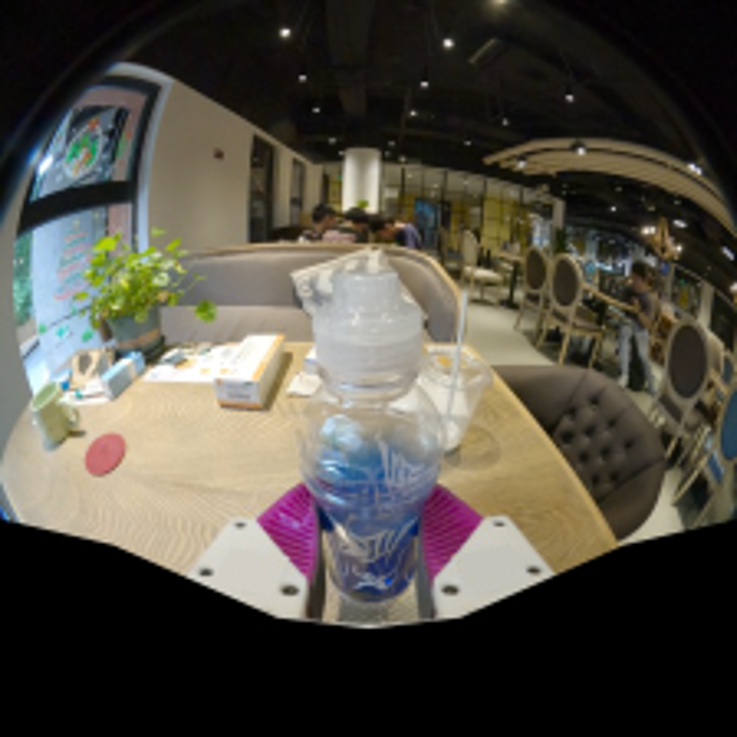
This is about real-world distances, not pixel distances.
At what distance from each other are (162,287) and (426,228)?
19.983ft

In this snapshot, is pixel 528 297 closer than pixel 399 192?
Yes

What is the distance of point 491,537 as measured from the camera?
0.08 meters

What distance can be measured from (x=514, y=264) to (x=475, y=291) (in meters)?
0.79

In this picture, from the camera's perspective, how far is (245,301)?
1448 mm

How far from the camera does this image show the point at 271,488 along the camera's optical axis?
28.0cm

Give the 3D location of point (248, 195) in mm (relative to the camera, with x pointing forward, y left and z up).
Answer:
(2915, 1541, 2163)

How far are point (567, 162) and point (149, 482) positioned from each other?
573.9 cm

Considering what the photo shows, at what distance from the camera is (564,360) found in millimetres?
2183

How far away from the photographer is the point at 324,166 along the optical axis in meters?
5.11

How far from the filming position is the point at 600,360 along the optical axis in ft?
8.68

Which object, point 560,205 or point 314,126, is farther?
point 560,205

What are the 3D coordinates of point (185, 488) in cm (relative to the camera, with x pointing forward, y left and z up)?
(25.6, 21.1, -14.0)

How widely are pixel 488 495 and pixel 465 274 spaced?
3.77 meters

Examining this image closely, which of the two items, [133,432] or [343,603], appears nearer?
[343,603]

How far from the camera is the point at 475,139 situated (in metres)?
3.65

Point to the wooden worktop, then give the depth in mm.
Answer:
[199, 462], 296 mm

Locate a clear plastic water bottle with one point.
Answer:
[370, 429]

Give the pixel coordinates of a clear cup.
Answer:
(445,396)

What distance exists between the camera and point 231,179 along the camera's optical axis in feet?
7.81
